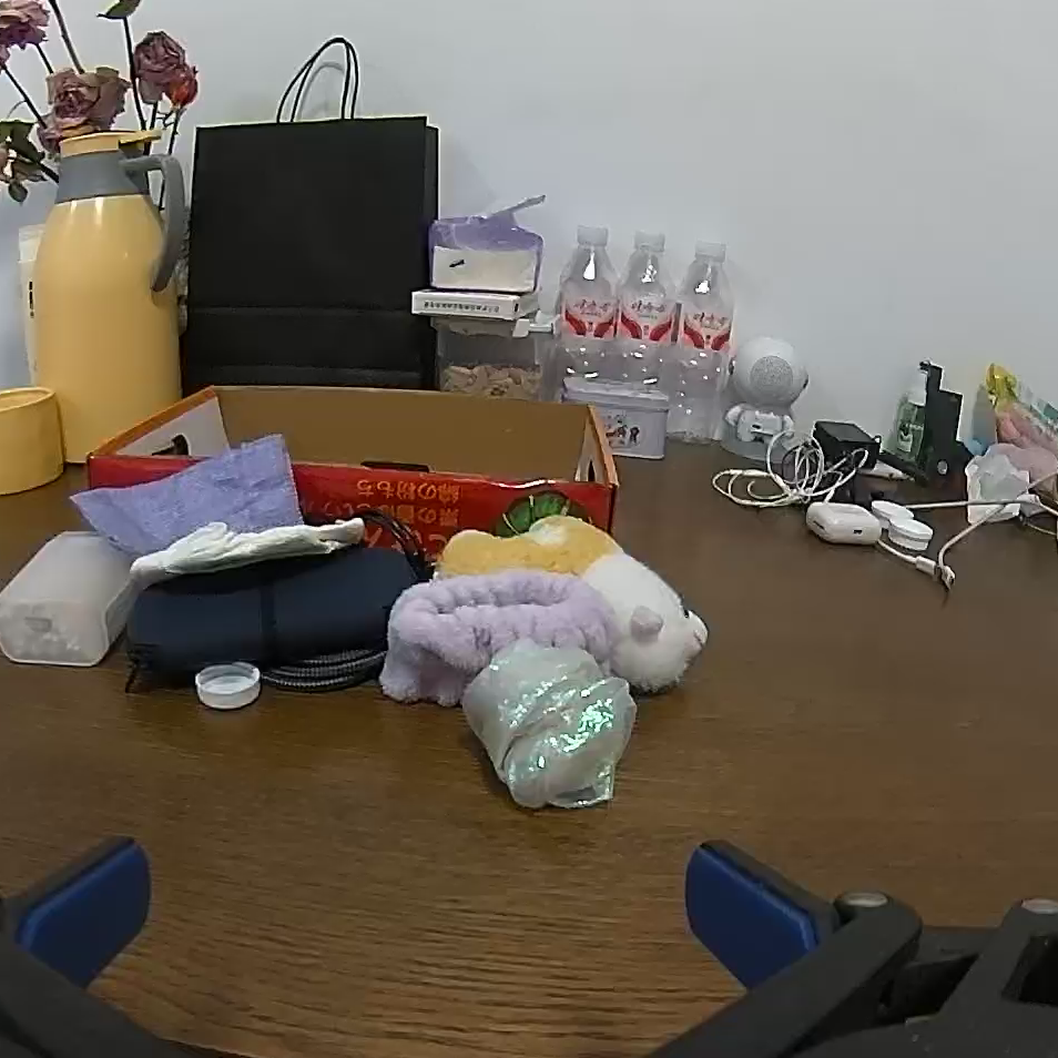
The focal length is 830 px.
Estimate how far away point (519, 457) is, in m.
0.669
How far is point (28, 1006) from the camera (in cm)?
6.4
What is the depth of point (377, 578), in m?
0.397
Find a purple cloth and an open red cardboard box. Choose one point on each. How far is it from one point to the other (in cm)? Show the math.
Purple cloth: pixel (206, 500), depth ≈ 46.3 cm
Open red cardboard box: pixel (572, 495), depth ≈ 46.0 cm
Difference in the image plane ≈ 21.0 cm
Depth difference = 46.3 − 46.0 = 0.3 cm
Straight-line distance = √(difference in the image plane² + depth difference²) = √(21.0² + 0.3²) = 21.0 cm
